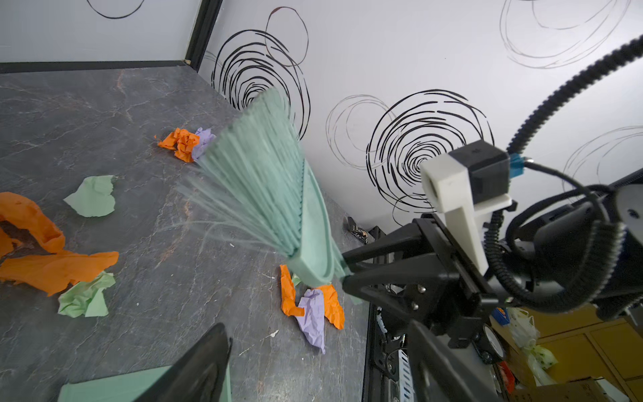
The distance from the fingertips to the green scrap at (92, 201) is 35.0 centimetres.
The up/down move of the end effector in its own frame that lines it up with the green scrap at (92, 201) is 3.8 centimetres down.
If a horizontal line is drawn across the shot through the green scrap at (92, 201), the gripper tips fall below it.
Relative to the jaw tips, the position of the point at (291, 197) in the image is higher.
